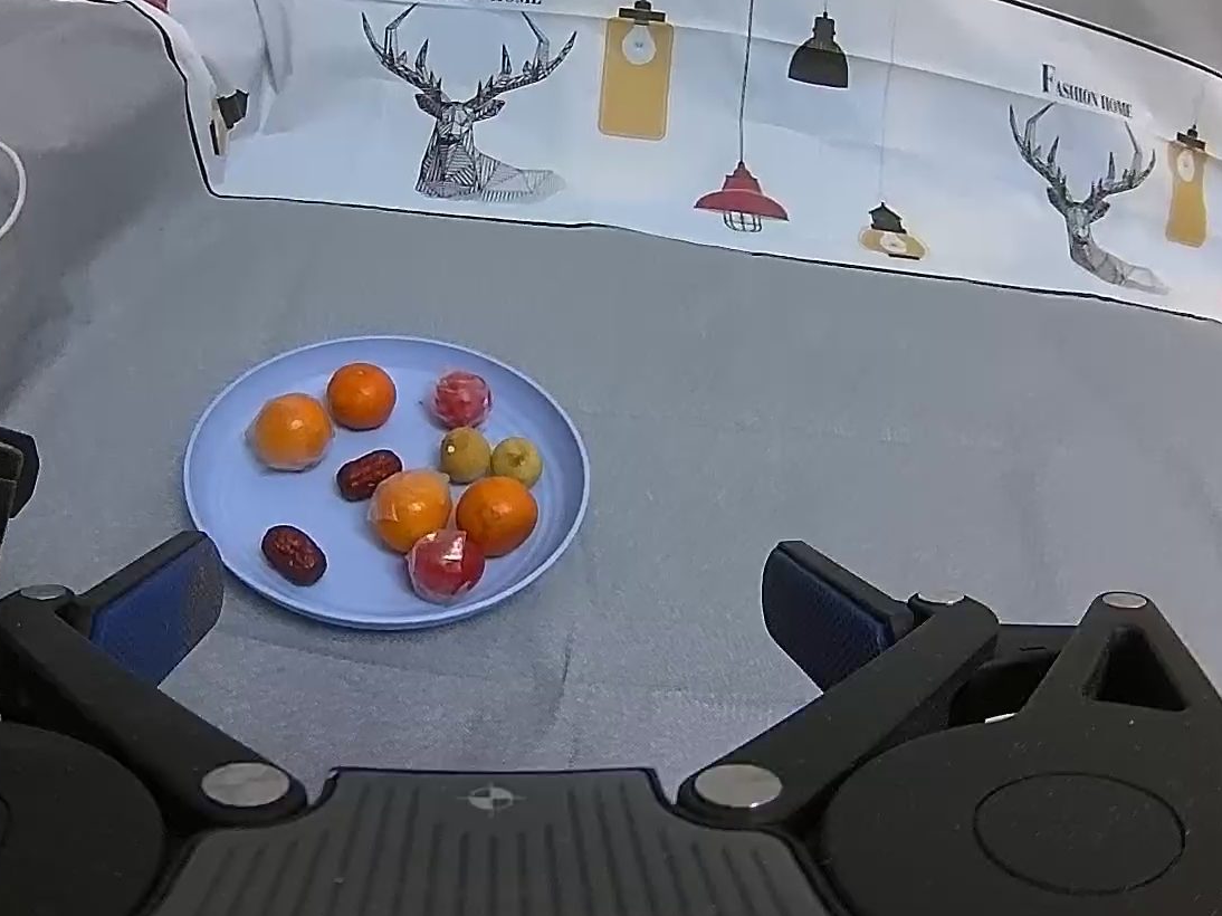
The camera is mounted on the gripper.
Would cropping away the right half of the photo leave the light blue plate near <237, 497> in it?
yes
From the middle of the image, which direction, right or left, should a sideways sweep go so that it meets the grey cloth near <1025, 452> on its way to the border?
right
